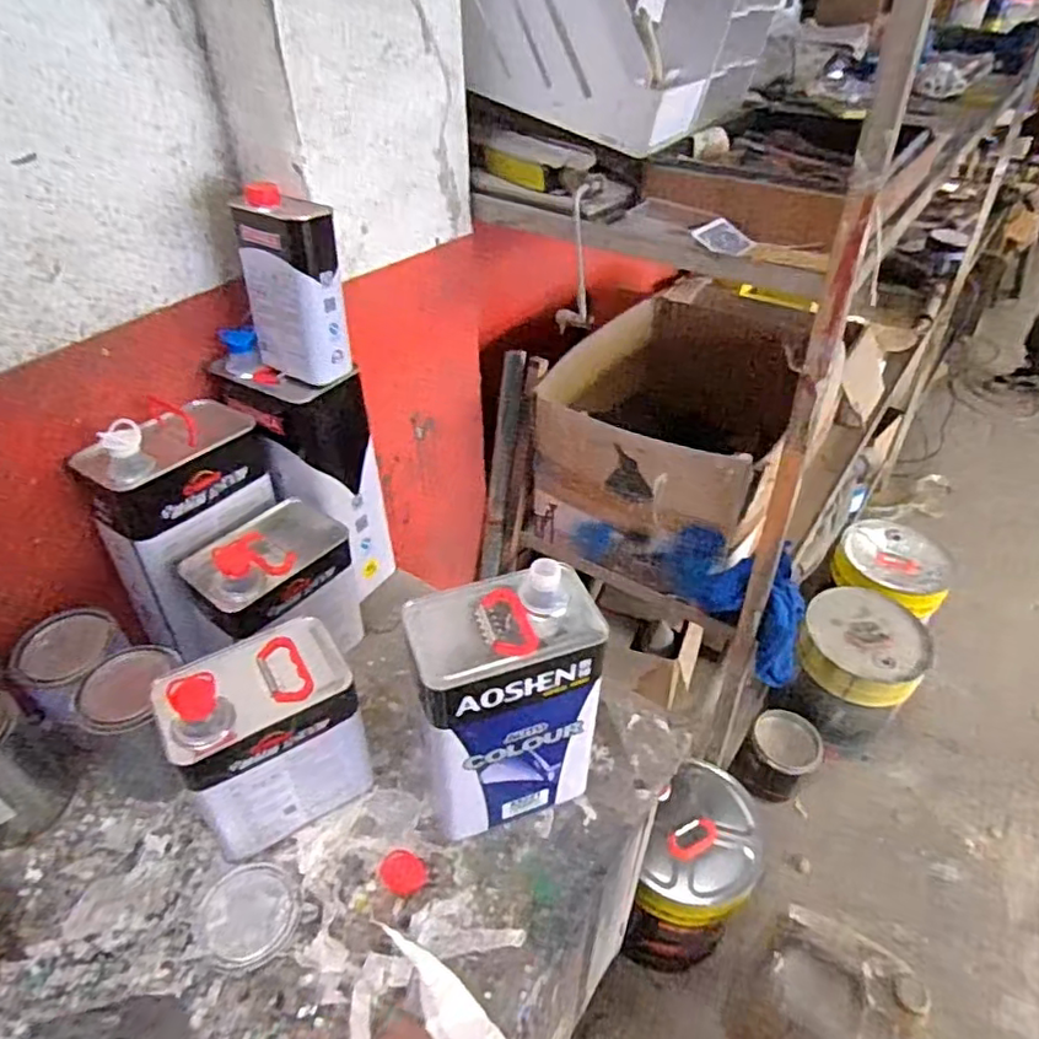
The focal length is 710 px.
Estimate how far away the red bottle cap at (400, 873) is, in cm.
70.1
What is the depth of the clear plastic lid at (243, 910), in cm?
67.8
